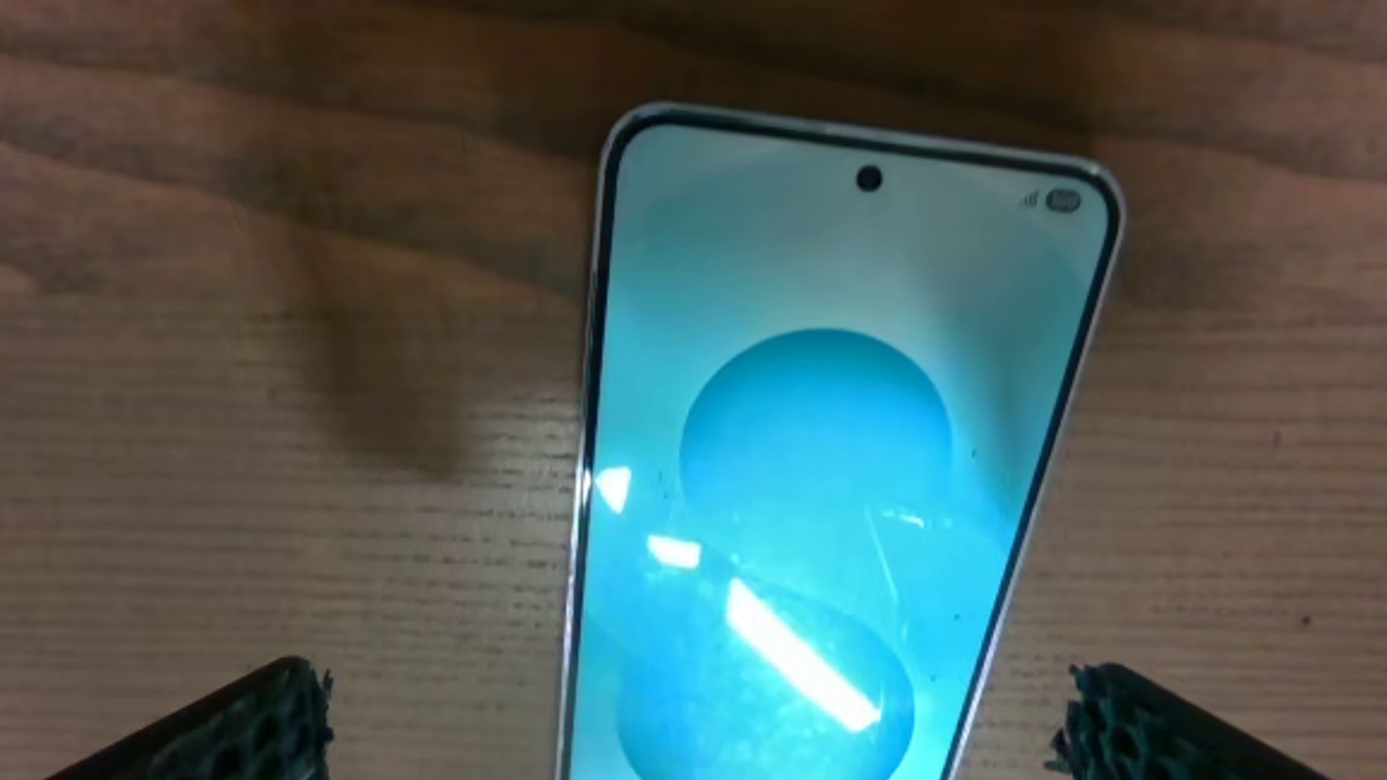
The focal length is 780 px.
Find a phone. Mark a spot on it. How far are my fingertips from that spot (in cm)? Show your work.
Where the fingertips would meet: pixel (687, 709), depth ~ 9.5 cm
Phone: pixel (850, 272), depth ~ 10.7 cm
Ahead = object depth - fingertip depth = 10.7 - 9.5 = 1.2 cm
Right of the fingertips ~ 2.2 cm
Down from the fingertips ~ -5.6 cm
Total distance = sqrt(ahead**2 + right**2 + down**2) = sqrt(1.2**2 + 2.2**2 + (-5.6)**2) = 6.1 cm
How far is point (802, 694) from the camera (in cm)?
13.3
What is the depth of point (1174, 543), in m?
0.13
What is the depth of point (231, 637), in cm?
13.6
